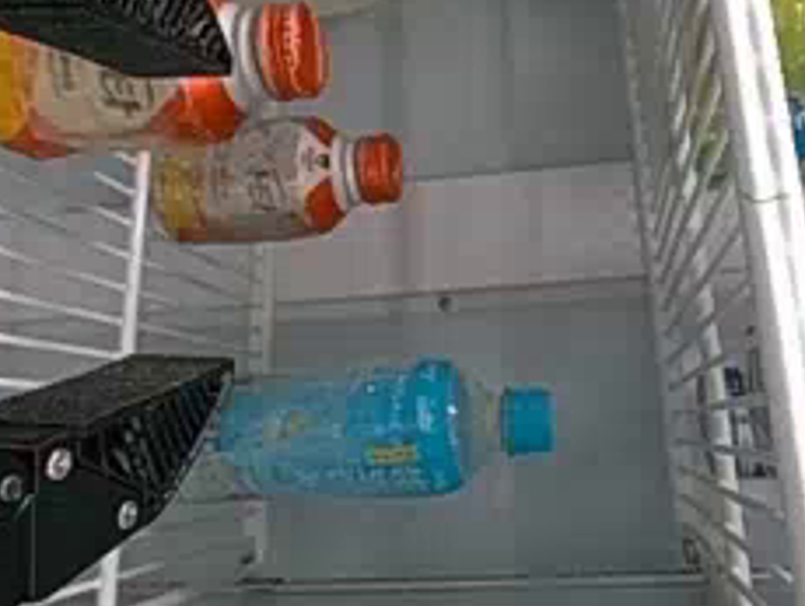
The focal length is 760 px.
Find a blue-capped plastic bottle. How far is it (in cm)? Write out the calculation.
Position in the image: (393, 432)
Endpoints: (385, 369), (385, 495)
Size in the image = 495 - 369 = 126 px
True size: about 5.9 cm
Depth = focal length * true size / size in the image = 760 * 5.9 / 126 = 35.6 cm
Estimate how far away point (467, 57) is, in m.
0.604
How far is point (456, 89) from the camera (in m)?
0.599
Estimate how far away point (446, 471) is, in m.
0.350
